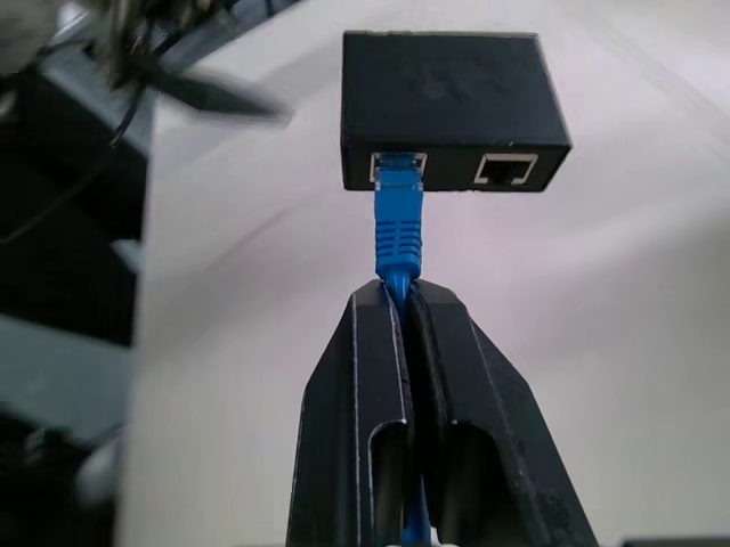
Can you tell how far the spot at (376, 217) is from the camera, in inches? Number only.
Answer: 4.1
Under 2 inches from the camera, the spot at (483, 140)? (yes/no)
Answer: No
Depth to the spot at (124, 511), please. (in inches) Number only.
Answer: 10.2
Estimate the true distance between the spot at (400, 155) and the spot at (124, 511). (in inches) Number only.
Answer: 10.6
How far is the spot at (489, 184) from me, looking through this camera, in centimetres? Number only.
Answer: 11.9
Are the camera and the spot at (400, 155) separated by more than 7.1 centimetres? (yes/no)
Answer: Yes
